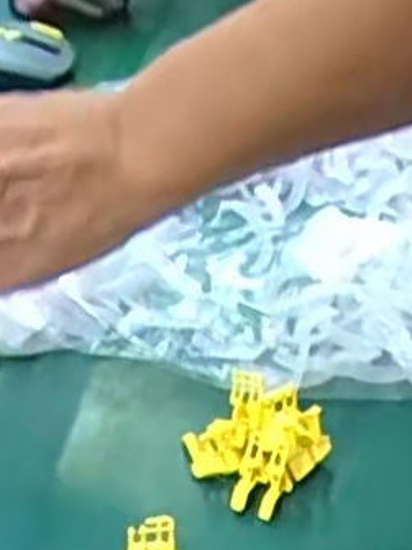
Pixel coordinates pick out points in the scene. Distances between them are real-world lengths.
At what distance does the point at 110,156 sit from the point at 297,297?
0.564ft

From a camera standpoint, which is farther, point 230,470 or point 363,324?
point 363,324

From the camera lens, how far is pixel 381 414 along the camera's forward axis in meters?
0.485

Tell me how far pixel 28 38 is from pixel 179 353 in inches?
17.69

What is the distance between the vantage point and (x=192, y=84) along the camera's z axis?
36.7cm

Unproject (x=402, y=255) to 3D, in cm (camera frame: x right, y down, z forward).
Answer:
(11.2, -1.1, 55.9)

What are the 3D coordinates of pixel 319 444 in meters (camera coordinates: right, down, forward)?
(0.053, 0.079, 0.456)

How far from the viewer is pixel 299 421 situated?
457 millimetres

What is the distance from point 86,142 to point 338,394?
18.4 centimetres

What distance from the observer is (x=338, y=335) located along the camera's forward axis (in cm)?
51.9

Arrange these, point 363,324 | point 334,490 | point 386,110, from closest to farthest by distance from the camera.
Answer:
point 386,110, point 334,490, point 363,324

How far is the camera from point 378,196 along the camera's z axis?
626 millimetres

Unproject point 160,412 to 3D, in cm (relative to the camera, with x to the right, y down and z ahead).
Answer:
(-2.4, 7.1, 50.7)

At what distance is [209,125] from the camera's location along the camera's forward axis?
376 mm

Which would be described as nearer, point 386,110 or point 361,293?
point 386,110

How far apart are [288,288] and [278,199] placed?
0.101 meters

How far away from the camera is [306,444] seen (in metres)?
0.455

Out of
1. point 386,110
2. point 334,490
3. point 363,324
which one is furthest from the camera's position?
point 363,324

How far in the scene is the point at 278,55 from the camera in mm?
341

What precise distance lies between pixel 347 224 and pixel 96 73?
367 mm

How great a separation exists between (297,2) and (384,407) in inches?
9.20

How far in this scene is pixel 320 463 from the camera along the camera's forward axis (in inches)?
17.99

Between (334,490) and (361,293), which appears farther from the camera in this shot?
(361,293)
